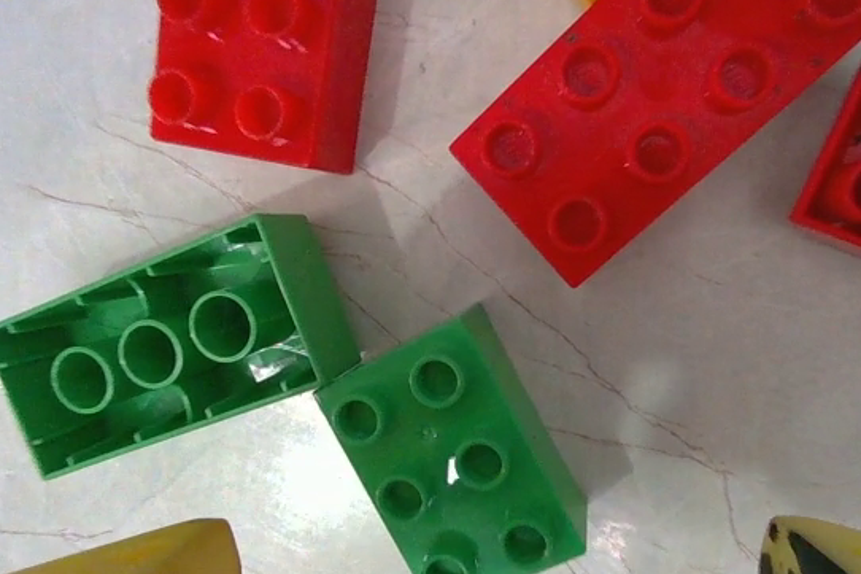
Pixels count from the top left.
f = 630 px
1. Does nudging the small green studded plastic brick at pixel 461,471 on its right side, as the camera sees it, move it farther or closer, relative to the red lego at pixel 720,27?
farther
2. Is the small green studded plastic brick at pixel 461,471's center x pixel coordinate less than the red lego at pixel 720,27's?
yes
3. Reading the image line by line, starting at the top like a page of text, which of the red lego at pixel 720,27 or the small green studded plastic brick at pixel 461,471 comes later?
the small green studded plastic brick
